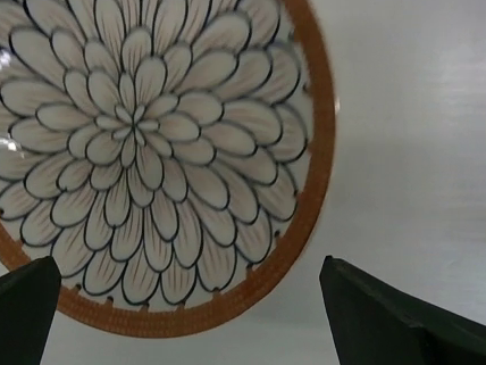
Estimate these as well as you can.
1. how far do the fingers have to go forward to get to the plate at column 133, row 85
Approx. 10.6 cm
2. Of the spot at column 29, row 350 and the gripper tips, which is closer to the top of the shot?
The gripper tips
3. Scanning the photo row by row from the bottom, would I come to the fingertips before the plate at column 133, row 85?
Yes
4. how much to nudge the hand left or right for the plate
Left by 2.9 cm
